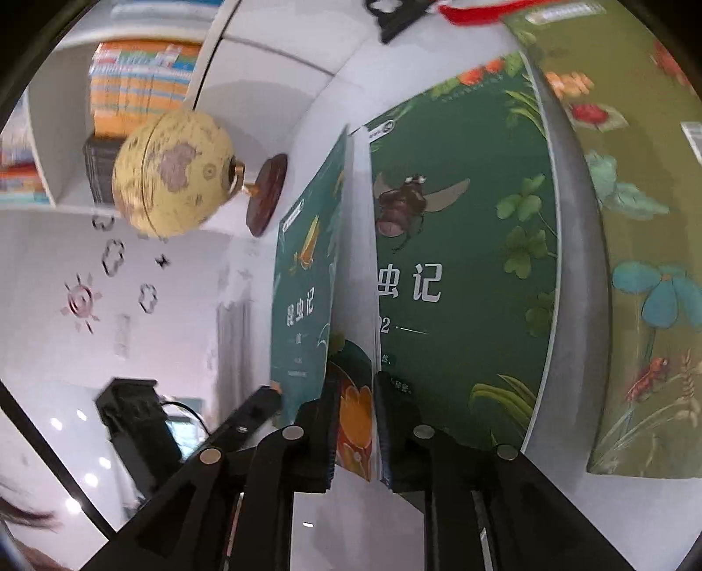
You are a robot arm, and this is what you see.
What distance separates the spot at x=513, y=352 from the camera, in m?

about 0.078 m

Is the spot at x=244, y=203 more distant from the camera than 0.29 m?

yes

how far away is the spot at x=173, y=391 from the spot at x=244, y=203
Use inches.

about 54.9 in

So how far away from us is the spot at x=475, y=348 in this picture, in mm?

about 89 mm

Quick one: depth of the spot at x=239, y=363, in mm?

about 355 mm

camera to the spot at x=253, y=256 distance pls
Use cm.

about 40.3 cm

